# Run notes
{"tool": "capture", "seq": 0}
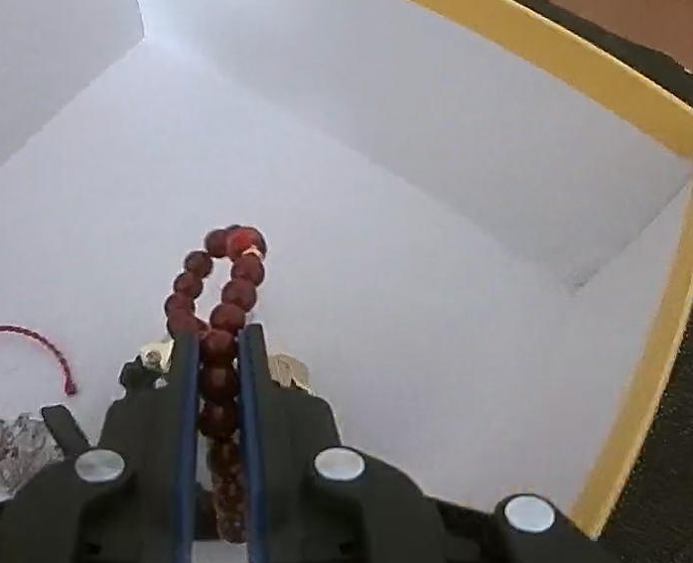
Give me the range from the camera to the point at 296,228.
23.8 centimeters
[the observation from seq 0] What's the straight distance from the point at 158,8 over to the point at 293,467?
23.2 centimeters
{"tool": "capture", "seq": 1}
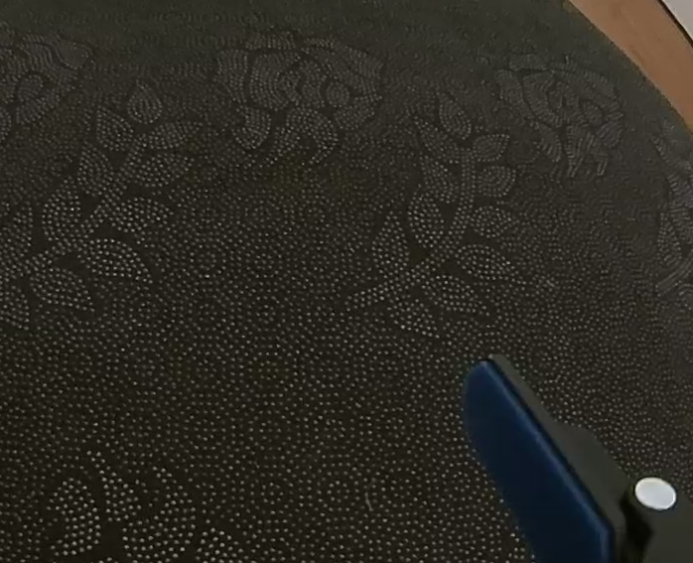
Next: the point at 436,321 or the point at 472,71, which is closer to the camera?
the point at 436,321
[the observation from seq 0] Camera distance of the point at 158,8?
24.6 centimeters
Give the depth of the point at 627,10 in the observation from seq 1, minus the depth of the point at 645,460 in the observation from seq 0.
111.3 centimeters
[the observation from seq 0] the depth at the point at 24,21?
19.7 centimeters
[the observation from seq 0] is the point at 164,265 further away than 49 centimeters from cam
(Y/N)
N
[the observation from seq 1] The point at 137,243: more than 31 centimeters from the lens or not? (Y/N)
N
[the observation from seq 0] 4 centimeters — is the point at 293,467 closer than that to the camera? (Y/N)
N
